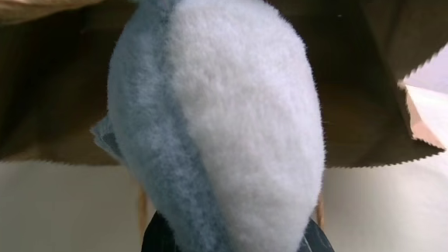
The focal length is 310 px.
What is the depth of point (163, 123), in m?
0.057
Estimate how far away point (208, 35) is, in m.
0.056
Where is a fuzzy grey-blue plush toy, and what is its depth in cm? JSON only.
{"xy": [212, 123], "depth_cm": 5.4}
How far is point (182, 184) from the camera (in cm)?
5.6
